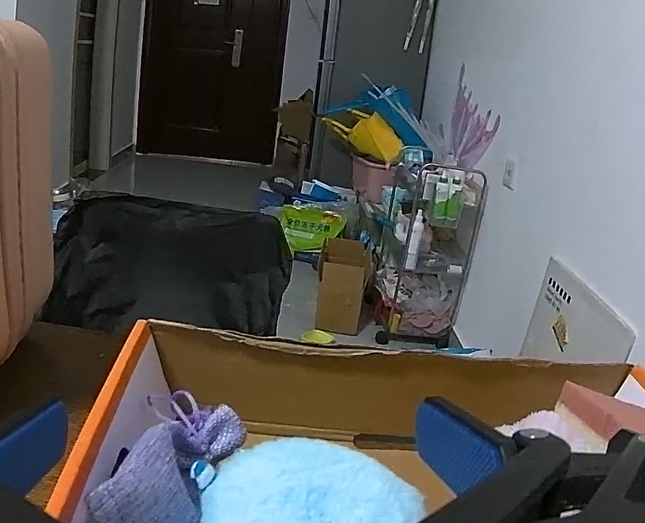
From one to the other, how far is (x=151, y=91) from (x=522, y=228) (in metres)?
3.603

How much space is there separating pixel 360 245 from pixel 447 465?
6.783 ft

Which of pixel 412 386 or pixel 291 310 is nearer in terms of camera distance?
pixel 412 386

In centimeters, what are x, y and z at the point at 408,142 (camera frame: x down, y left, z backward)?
(-50.7, -37.4, -228.8)

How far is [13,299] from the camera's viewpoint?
0.955 feet

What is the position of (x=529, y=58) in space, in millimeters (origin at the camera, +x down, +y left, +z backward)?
(-622, -656, -1533)

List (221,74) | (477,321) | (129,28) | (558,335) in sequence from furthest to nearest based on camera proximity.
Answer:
1. (221,74)
2. (129,28)
3. (477,321)
4. (558,335)

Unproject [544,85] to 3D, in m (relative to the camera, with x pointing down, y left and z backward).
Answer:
(-0.501, -0.655, -1.440)

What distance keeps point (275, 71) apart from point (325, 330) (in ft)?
9.577

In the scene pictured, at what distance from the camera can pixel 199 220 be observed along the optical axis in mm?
1060

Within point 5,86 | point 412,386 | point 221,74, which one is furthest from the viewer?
point 221,74

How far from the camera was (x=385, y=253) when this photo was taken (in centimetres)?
209.8

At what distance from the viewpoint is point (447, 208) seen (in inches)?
68.33

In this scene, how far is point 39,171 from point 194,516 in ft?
0.827

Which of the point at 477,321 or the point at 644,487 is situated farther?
the point at 477,321

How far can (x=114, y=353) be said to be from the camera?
1.221 feet

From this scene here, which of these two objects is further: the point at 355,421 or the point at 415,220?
the point at 415,220

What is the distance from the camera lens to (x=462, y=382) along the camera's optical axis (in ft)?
1.042

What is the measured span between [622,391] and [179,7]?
445.4 centimetres

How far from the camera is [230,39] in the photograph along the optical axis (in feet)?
13.599

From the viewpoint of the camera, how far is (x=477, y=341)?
1764mm

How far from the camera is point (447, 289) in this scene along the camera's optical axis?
1965 mm

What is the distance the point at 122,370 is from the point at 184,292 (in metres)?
0.864
